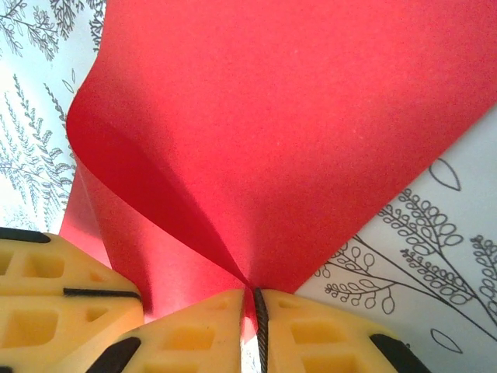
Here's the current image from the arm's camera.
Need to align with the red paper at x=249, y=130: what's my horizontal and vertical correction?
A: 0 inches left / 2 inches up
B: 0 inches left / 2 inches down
A
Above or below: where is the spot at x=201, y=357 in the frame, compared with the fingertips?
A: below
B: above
A
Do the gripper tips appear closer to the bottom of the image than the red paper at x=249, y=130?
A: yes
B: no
A
